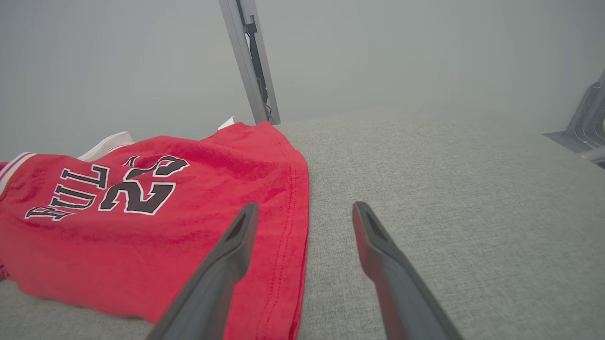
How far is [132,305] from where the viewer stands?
14.1 centimetres

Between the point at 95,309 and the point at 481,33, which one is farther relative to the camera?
the point at 481,33

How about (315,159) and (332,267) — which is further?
(315,159)

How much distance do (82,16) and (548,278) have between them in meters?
0.820

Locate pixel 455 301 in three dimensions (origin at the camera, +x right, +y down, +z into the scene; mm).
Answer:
(87, 63, 129)

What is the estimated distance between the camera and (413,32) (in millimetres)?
533

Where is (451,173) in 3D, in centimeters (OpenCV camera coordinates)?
(13.7, -1.5, 21.1)

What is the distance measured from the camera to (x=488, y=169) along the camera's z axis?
20.9 cm

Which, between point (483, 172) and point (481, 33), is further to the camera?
point (481, 33)

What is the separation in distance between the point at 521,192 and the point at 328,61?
1.677 ft

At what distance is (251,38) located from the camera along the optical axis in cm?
54.0

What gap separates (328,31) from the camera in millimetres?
531

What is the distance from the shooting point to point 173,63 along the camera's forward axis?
546 mm

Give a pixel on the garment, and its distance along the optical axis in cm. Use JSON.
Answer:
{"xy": [156, 222], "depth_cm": 19.1}

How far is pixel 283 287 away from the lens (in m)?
0.140

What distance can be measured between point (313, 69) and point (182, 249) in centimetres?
54.8

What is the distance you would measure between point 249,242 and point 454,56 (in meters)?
0.714

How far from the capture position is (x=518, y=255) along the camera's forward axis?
14.4cm

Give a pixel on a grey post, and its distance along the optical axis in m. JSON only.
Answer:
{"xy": [250, 61], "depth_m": 0.566}
